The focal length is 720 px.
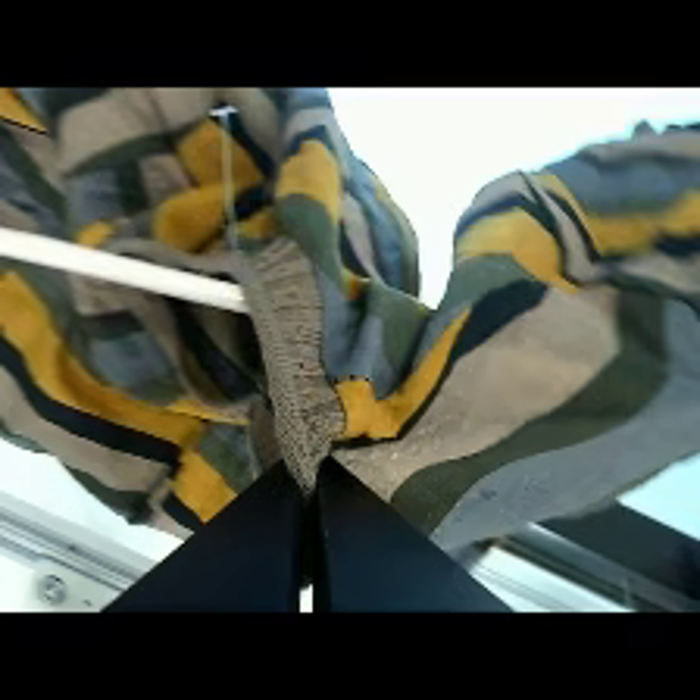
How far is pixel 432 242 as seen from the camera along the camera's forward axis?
0.41 m

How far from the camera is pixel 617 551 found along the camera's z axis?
1.530 feet

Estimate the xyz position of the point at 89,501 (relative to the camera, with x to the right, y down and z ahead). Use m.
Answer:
(-0.148, 0.079, 0.493)

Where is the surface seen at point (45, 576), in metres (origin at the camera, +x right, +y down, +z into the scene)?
(-0.183, 0.134, 0.507)

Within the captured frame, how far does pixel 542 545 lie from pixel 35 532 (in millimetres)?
346

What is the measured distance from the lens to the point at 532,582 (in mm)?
471

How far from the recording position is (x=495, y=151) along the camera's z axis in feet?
1.32

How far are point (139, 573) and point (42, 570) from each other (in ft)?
0.23

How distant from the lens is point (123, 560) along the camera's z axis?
49.9 centimetres

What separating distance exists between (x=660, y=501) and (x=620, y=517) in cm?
2.6

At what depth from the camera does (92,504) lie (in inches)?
19.39

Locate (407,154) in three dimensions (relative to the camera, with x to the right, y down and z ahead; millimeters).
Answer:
(59, -133, 409)

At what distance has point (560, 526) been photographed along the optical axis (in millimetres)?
472

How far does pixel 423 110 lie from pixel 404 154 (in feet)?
0.08

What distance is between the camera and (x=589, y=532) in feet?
1.54

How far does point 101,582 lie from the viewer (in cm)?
50.2

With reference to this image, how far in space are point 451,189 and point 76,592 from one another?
1.206 ft
